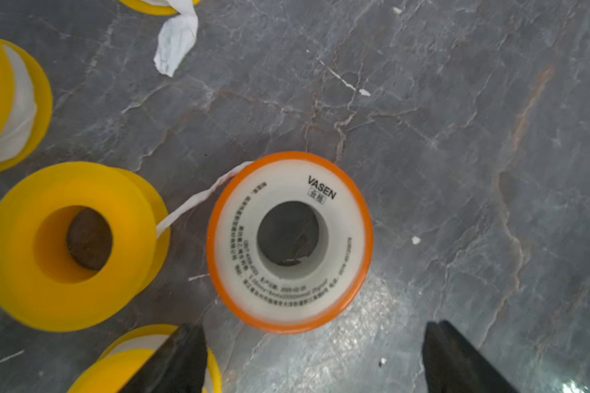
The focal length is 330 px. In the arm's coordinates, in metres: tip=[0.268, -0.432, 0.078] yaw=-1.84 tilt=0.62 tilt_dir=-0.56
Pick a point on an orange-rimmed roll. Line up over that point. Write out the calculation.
Orange-rimmed roll: pixel (288, 242)
Spot straight below the gripper: (292, 291)
Error right in the image ≈ 0.001 m
Error up in the image ≈ 0.015 m
Image right, in the arm's axes = (cos(yaw), sin(yaw)) = (cos(-1.84), sin(-1.84)) = (-0.266, -0.964)
Image up, in the arm's axes = (-sin(yaw), cos(yaw)) = (0.964, -0.266)
Move = error right × image right + error up × image up = 0.001 × (-0.266, -0.964) + 0.015 × (0.964, -0.266) = (0.014, -0.005) m
Goal = tip + move = (0.268, -0.432) + (0.014, -0.005) = (0.282, -0.437) m
Distance to move = √(0.014² + (-0.005)²) = 0.015 m
Lined up already (within 0.02 m)? 0.015 < 0.02, so yes
